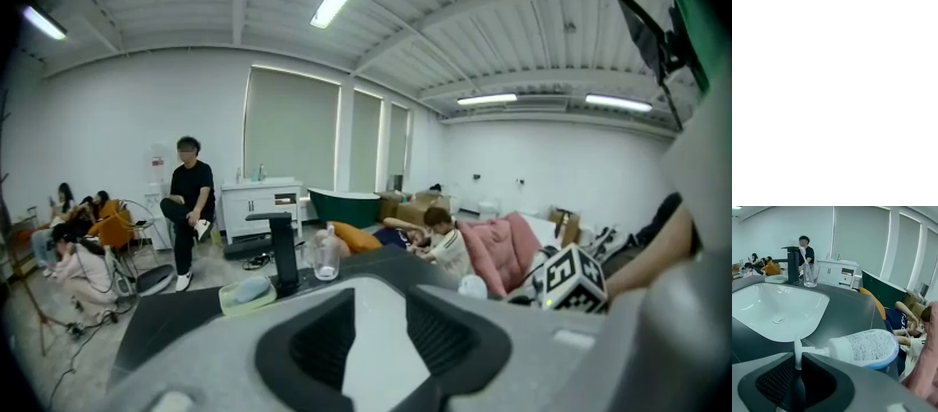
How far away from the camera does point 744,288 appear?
0.935 feet

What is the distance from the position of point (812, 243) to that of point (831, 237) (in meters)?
0.58

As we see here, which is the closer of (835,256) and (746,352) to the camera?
(746,352)

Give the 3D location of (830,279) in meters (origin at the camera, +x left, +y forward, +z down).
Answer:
(0.096, 2.296, -0.743)

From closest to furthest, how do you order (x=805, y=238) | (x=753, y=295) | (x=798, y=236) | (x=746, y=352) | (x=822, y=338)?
(x=746, y=352)
(x=822, y=338)
(x=753, y=295)
(x=805, y=238)
(x=798, y=236)

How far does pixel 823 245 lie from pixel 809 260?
936 mm

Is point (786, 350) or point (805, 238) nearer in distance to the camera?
point (786, 350)

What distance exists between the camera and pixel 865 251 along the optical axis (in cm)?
235.7

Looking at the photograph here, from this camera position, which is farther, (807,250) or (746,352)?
(807,250)

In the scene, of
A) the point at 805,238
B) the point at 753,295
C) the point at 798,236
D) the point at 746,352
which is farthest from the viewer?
the point at 798,236

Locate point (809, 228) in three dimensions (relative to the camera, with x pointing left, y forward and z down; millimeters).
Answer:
(527, 2063, -2360)

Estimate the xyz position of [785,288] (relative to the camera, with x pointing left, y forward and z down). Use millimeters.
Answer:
(216, 355, -95)

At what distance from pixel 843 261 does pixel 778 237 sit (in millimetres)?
2298

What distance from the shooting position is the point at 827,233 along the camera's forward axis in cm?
216.3

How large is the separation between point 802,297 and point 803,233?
2925 millimetres

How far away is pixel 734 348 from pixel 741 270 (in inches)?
91.19

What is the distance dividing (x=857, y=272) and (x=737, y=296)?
2.85m

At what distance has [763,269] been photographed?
213.5 centimetres

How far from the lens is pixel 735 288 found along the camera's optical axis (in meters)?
0.26

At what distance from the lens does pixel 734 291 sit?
0.24m

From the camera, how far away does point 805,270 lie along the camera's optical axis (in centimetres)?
37.1

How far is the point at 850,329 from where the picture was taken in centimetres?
22.1

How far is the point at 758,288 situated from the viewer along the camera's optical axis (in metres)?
0.32
